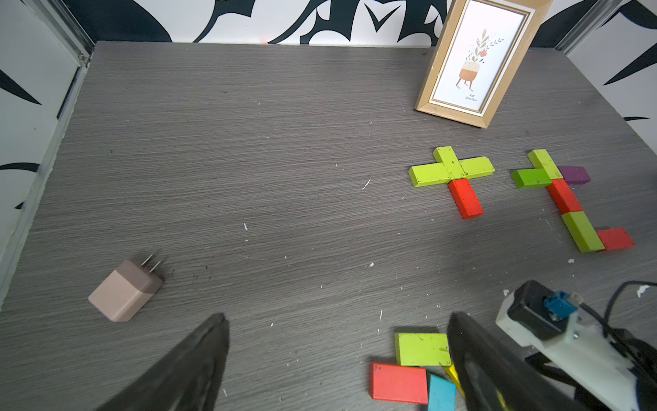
end effector to the red block at pixel (398, 384) axial:
0.072m
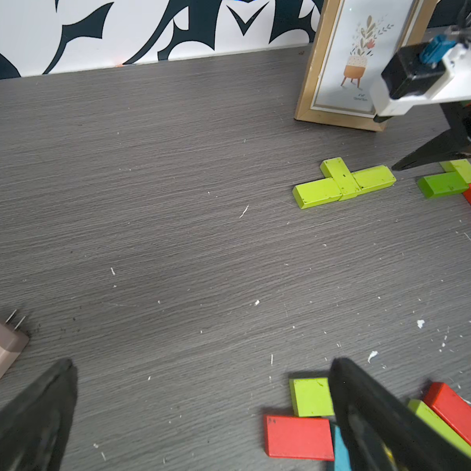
end effector to the red block at pixel (297, 437) axial:
0.071m
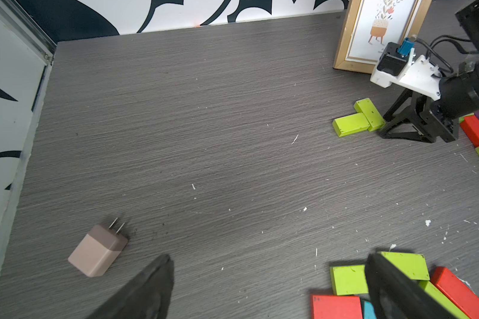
end effector to the red block at pixel (337, 311) axial:
0.072m
